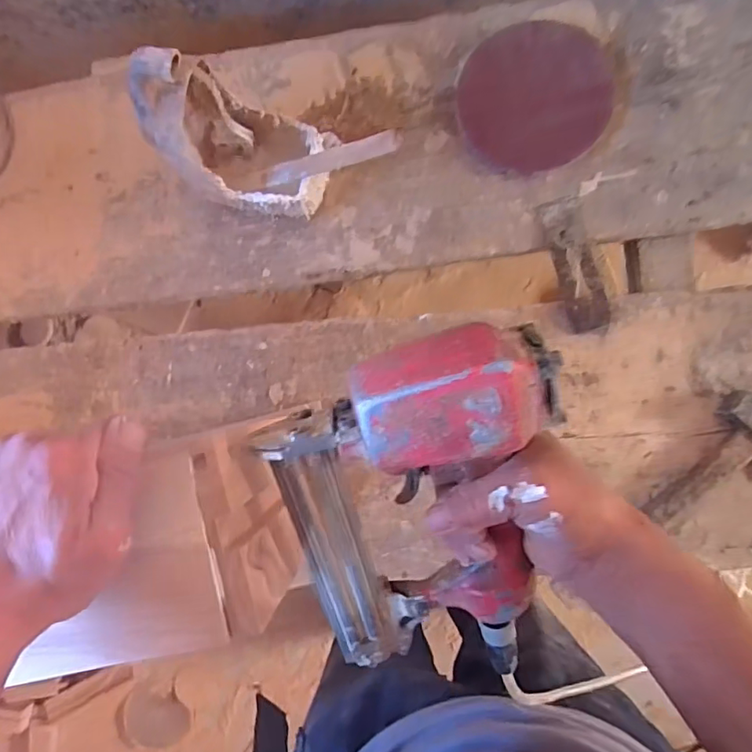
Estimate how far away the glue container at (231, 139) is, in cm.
58.0
